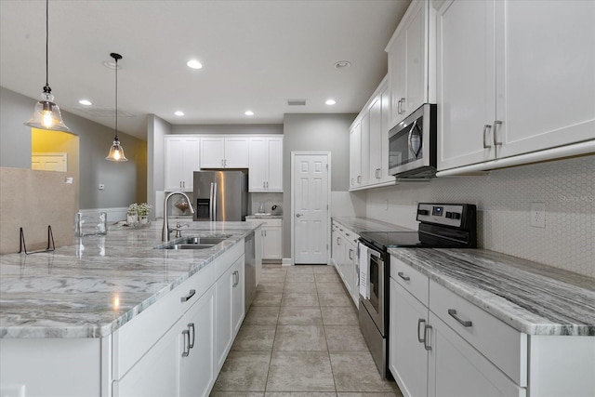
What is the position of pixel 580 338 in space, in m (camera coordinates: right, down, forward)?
(0.75, 0.37, 0.72)

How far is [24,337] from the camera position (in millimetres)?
702

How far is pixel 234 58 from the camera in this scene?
10.1 ft

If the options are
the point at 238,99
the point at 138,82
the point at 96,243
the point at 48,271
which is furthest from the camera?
the point at 238,99

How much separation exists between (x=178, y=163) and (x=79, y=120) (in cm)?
203

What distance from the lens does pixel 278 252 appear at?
16.9ft

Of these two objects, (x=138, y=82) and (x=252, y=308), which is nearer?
(x=252, y=308)

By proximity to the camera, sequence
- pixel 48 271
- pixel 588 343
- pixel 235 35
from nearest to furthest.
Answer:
pixel 588 343 < pixel 48 271 < pixel 235 35

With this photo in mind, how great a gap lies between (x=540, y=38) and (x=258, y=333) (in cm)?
264

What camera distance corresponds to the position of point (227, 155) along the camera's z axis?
5523 mm

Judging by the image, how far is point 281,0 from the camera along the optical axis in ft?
7.15

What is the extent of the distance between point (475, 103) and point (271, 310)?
2.63 meters

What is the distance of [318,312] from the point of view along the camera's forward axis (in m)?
2.94

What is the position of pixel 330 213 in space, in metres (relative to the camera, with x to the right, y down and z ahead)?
(0.61, 0.27, 5.04)

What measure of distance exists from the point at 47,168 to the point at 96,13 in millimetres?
4537

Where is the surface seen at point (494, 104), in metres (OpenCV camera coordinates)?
(0.84, -0.40, 1.17)

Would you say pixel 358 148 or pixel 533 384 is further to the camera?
pixel 358 148

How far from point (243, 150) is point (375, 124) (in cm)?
311

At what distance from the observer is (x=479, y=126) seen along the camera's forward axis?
128 cm

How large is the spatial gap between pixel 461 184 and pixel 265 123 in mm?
4397

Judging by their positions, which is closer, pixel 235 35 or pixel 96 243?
pixel 96 243

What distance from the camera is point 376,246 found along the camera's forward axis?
193cm

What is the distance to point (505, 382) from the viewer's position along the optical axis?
2.59ft
